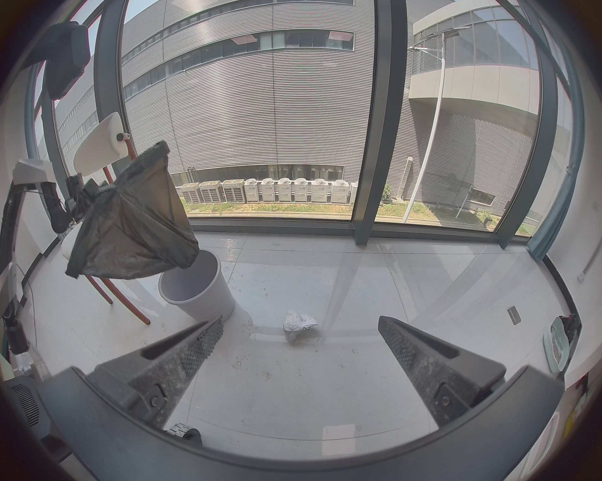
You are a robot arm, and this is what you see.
The distance between the camera and the surface at 199,219 comes out to 102.5 cm.
Measured from the camera, the surface at 205,113 is 63.1 cm away.
Between the surface at 261,237 and the surface at 257,164, the more distant from the lens is the surface at 261,237.
The surface at 388,187 sits deeper in the scene than the surface at 196,281, by 24.2 cm.
The distance of the surface at 196,281 from the surface at 205,113 is about 81.9 cm.
